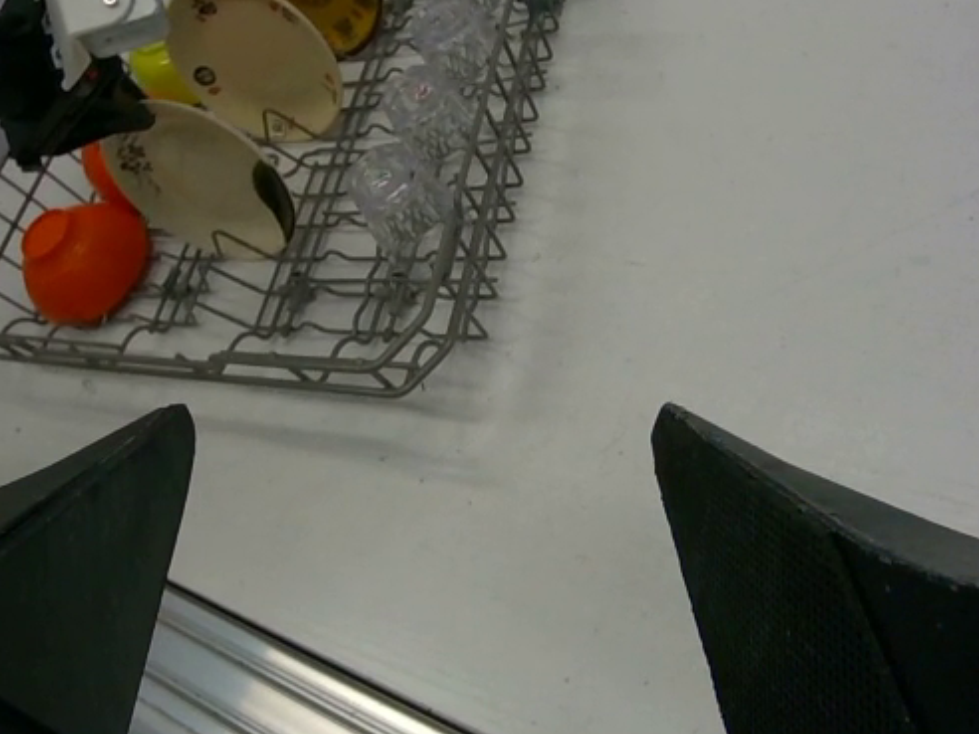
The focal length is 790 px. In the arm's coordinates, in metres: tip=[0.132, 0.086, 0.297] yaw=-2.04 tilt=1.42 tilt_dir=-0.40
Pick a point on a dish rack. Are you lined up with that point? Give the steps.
Dish rack: at (331, 317)
Going straight down, the gripper lands at: (663, 609)
Gap right in the image ≈ -0.195 m
Gap up in the image ≈ 0.203 m
Image right, in the arm's axes = (cos(yaw), sin(yaw)) = (cos(-2.04), sin(-2.04)) = (-0.452, -0.892)
Image up, in the arm's axes = (-sin(yaw), cos(yaw)) = (0.892, -0.452)
Move = gap right × image right + gap up × image up = -0.195 × (-0.452, -0.892) + 0.203 × (0.892, -0.452) = (0.269, 0.082) m
Target = tip + move = (0.132, 0.086) + (0.269, 0.082) = (0.401, 0.168) m
Distance to move = √(0.269² + 0.082²) = 0.281 m
Lined up (within 0.02 m)? 0.281 ≥ 0.02, so no
